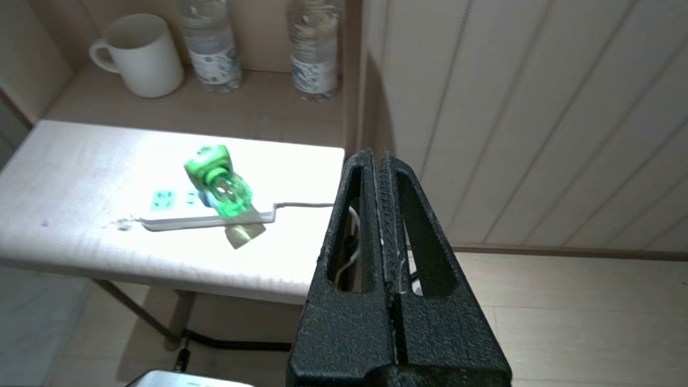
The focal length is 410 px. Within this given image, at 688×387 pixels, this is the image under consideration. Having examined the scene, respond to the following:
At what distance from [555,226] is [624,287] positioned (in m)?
0.365

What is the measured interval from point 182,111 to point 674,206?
1.181 meters

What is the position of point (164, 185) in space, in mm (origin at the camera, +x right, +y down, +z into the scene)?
(-250, -12, 569)

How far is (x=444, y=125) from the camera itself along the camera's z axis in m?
0.859

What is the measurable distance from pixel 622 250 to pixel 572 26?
0.886 meters

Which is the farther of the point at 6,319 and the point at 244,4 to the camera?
the point at 6,319

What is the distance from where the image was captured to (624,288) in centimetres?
128.7

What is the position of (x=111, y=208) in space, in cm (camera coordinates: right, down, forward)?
(-31.3, 2.0, 54.8)

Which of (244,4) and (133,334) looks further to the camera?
(133,334)

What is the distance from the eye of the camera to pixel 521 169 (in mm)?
967

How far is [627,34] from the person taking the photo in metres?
0.654

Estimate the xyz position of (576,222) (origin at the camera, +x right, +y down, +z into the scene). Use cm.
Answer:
(64.4, 8.1, 114.4)

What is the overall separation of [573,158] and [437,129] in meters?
0.324

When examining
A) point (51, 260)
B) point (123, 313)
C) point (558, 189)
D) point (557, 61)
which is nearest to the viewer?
point (51, 260)

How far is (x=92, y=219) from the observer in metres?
0.541

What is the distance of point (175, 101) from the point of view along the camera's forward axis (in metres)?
0.664

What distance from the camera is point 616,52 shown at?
0.683 meters

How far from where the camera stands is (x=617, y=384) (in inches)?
45.15

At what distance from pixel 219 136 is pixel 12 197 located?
0.953 ft

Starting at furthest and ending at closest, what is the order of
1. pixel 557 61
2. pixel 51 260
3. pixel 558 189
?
pixel 558 189 > pixel 557 61 > pixel 51 260

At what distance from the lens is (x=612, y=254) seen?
4.223 feet

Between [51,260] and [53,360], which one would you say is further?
[53,360]

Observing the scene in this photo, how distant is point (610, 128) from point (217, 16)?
0.774 meters
